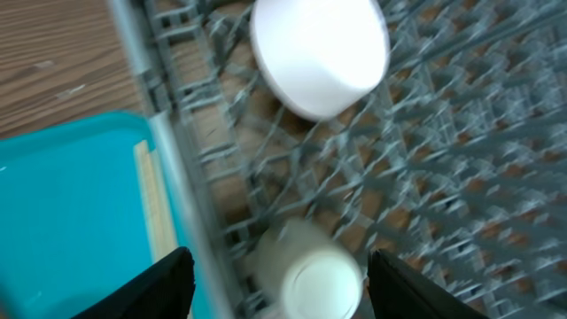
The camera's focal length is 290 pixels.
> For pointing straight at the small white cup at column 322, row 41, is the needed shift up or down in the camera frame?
That's a move up.
